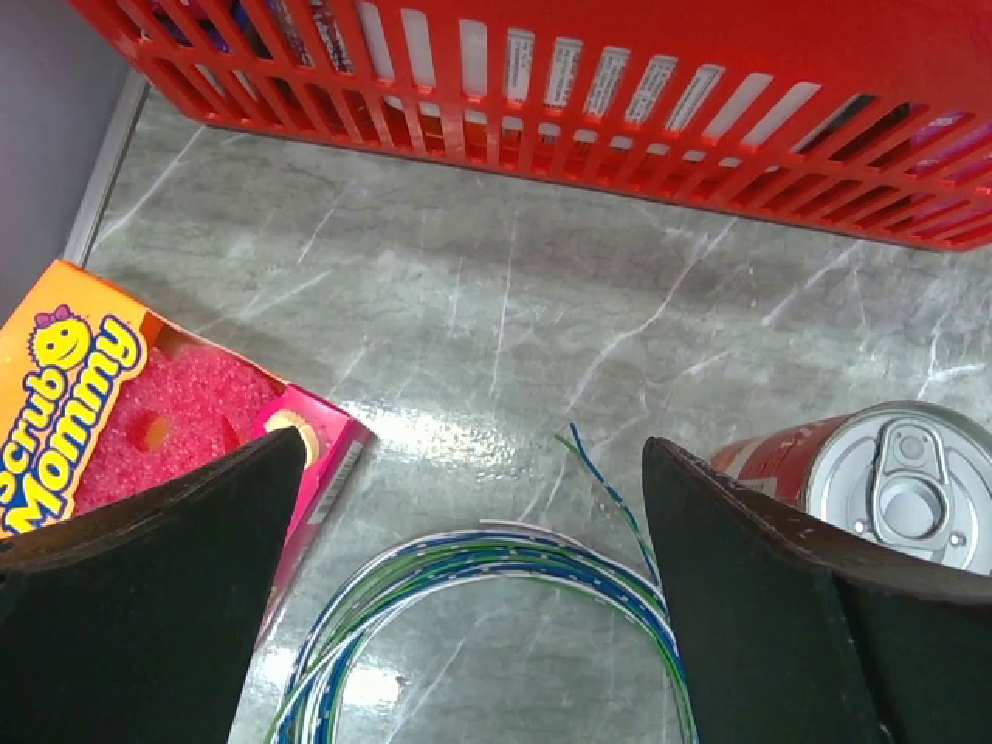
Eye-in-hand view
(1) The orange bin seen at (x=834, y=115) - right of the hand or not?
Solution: yep
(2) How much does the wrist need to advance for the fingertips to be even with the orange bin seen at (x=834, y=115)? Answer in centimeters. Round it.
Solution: Approximately 12 cm.
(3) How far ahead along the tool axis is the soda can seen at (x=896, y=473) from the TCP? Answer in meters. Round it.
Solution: 0.01 m forward.
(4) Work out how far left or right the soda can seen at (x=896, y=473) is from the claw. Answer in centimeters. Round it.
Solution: 12 cm to the right.
